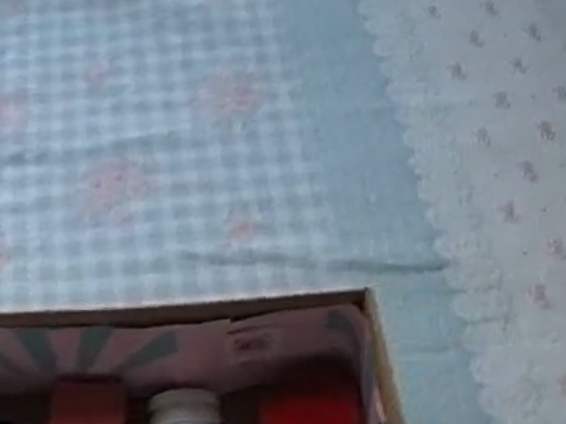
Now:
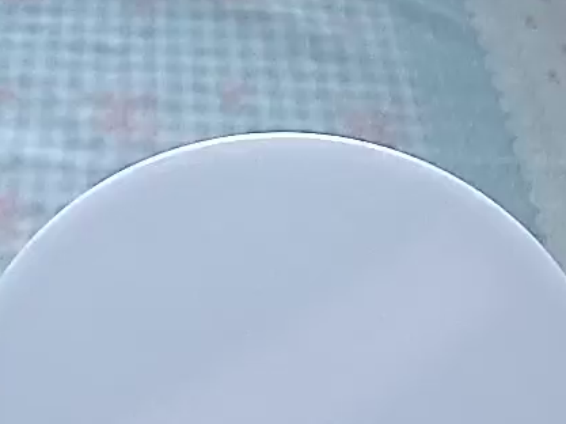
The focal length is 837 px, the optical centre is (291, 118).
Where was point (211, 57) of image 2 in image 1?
[79, 45]
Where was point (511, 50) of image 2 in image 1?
out of view
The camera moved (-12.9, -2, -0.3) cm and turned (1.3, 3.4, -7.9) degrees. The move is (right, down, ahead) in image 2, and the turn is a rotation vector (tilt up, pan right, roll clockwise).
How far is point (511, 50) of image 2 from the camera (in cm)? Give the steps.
Match in image 1: out of view, so can't triangulate
Depth ≈ 65.7 cm
